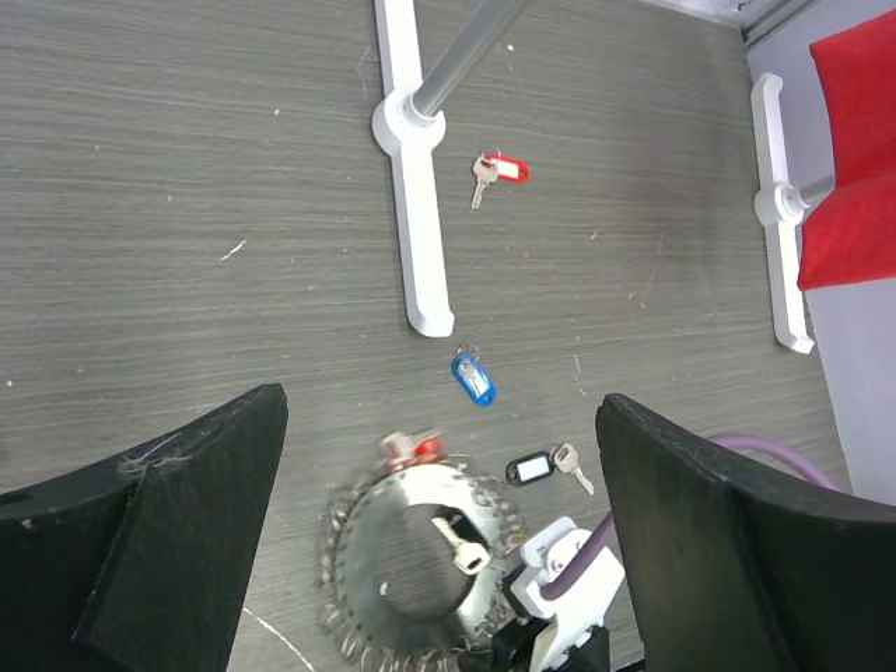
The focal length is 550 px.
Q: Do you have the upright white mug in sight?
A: No.
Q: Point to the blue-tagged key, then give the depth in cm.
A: [473, 380], 46cm
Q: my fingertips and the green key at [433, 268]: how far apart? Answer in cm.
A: Not in view.
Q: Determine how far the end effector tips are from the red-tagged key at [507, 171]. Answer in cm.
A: Approx. 41cm.
